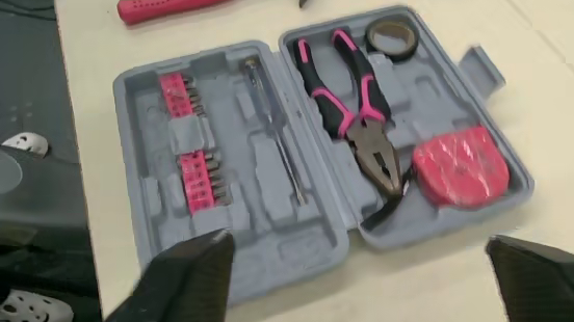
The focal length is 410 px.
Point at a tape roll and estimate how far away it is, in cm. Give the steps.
Location: (391, 36)
Edge pixels: (366, 39), (418, 39)
Size in the image = 418 - 366 = 52 px
Real size: about 4.2 cm
Distance from the camera = focal length * real size / size in the image = 410 * 4.2 / 52 = 33.1 cm
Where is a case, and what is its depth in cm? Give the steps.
Location: (289, 241)
Edge pixels: (130, 199), (487, 112)
Size in the image = sqrt((487 - 130)^2 + (199 - 112)^2) = 367 px
Real size: about 24.8 cm
Distance from the camera = focal length * real size / size in the image = 410 * 24.8 / 367 = 27.7 cm
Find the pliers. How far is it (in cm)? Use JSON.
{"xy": [375, 153], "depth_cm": 27.5}
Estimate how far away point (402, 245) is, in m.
0.25
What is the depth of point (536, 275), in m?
0.08
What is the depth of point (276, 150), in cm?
27.6
